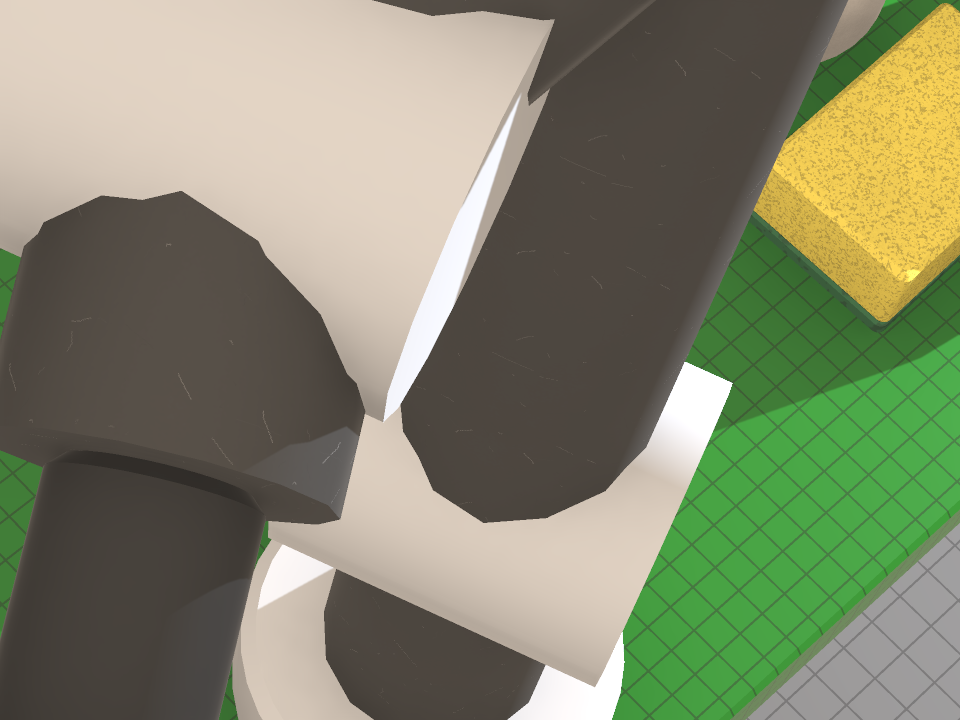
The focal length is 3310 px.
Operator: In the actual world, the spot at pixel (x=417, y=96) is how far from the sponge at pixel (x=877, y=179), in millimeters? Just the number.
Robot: 509
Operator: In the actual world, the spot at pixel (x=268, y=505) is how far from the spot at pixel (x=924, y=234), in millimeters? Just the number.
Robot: 487
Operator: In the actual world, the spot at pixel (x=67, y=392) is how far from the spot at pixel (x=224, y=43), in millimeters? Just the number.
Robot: 64
